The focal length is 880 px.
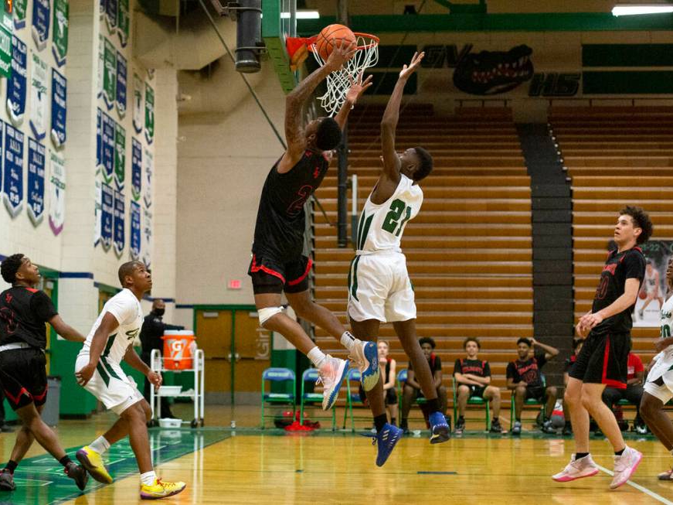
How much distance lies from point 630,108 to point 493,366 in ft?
28.8

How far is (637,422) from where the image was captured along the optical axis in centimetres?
1232

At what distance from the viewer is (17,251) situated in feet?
40.9

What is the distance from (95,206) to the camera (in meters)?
14.5

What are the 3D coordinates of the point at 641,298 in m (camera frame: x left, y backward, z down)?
(-6.09, -17.59, 0.91)

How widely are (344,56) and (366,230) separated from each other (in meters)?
1.22

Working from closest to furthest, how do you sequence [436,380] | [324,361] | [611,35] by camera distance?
1. [324,361]
2. [436,380]
3. [611,35]

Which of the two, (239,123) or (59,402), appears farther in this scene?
(239,123)

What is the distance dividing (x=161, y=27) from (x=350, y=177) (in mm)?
4987

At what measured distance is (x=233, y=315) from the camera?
19675 millimetres

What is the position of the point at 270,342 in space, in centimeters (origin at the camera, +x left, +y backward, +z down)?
(147, -1949, 200)

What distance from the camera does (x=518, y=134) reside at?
70.2 ft

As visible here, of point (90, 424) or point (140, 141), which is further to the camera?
point (140, 141)

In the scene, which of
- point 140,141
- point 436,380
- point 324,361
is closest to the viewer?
point 324,361

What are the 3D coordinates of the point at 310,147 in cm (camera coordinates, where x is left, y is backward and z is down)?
(17, -567, -68)

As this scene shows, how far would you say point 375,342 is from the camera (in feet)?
19.7

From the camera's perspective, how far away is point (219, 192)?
20.0m

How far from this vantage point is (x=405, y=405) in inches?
480

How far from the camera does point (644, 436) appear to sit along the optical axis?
38.5ft

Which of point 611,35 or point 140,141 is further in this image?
point 611,35

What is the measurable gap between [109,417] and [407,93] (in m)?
11.9

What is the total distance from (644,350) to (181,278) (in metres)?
9.96

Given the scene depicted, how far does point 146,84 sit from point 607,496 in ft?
46.7
